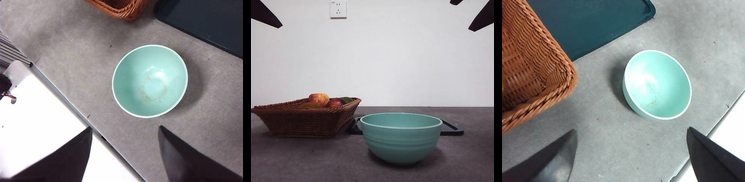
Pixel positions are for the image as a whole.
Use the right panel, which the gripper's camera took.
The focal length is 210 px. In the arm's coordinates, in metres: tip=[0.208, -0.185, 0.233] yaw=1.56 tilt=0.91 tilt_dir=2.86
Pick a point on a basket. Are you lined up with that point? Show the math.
Basket: pixel (521, 68)
Spot straight below the gripper: (585, 175)
Error right in the picture ≈ -0.108 m
Error up in the picture ≈ 0.138 m
Picture right, in the arm's axes = (cos(yaw), sin(yaw)) = (cos(1.56), sin(1.56)) = (0.011, 1.000)
Picture up, in the arm's axes = (-sin(yaw), cos(yaw)) = (-1.000, 0.011)
Move = error right * picture right + error up * picture up = -0.108 * (0.011, 1.000) + 0.138 * (-1.000, 0.011) = (-0.139, -0.106) m
Target = tip + move = (0.208, -0.185) + (-0.139, -0.106) = (0.069, -0.291) m
Distance to move = sqrt((-0.139)^2 + (-0.106)^2) = 0.175 m
Lined up (within 0.02 m)? 0.175 >= 0.02, so no
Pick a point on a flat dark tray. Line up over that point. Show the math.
Flat dark tray: pixel (586, 9)
Spot straight below the gripper: (585, 175)
Error right in the picture ≈ -0.029 m
Error up in the picture ≈ 0.288 m
Picture right, in the arm's axes = (cos(yaw), sin(yaw)) = (cos(1.56), sin(1.56)) = (0.011, 1.000)
Picture up, in the arm's axes = (-sin(yaw), cos(yaw)) = (-1.000, 0.011)
Move = error right * picture right + error up * picture up = -0.029 * (0.011, 1.000) + 0.288 * (-1.000, 0.011) = (-0.288, -0.026) m
Target = tip + move = (0.208, -0.185) + (-0.288, -0.026) = (-0.080, -0.211) m
Distance to move = sqrt((-0.288)^2 + (-0.026)^2) = 0.289 m
Lined up before moving (within 0.02 m)? 0.289 >= 0.02, so no
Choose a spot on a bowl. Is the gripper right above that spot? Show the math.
Bowl: pixel (656, 84)
Spot straight below the gripper: (585, 175)
Error right in the picture ≈ 0.117 m
Error up in the picture ≈ 0.159 m
Picture right, in the arm's axes = (cos(yaw), sin(yaw)) = (cos(1.56), sin(1.56)) = (0.011, 1.000)
Picture up, in the arm's axes = (-sin(yaw), cos(yaw)) = (-1.000, 0.011)
Move = error right * picture right + error up * picture up = 0.117 * (0.011, 1.000) + 0.159 * (-1.000, 0.011) = (-0.158, 0.119) m
Target = tip + move = (0.208, -0.185) + (-0.158, 0.119) = (0.050, -0.066) m
Distance to move = sqrt((-0.158)^2 + 0.119^2) = 0.198 m
Lined up (within 0.02 m)? 0.198 >= 0.02, so no
